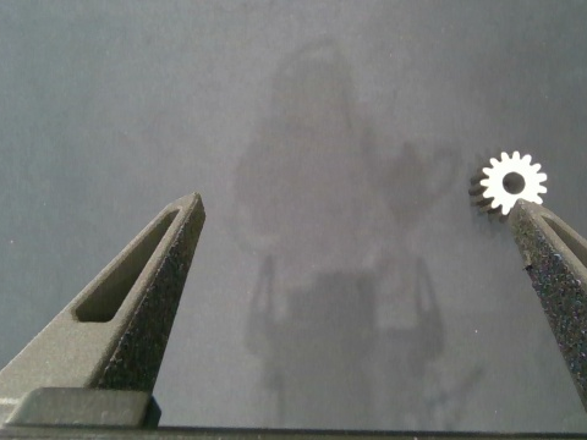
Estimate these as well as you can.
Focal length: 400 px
From the viewpoint of this photo, pixel (286, 377) is 27 centimetres away.
The nearer to the camera, of pixel (412, 87) and pixel (87, 297), is pixel (87, 297).
The camera sees pixel (374, 95) at a depth of 29 centimetres.
The z-distance from the camera to pixel (228, 356) is 28 centimetres.
Measured from the camera, pixel (219, 378) is 28 centimetres away.
Pixel (423, 136) has a depth from the camera of 28 centimetres.
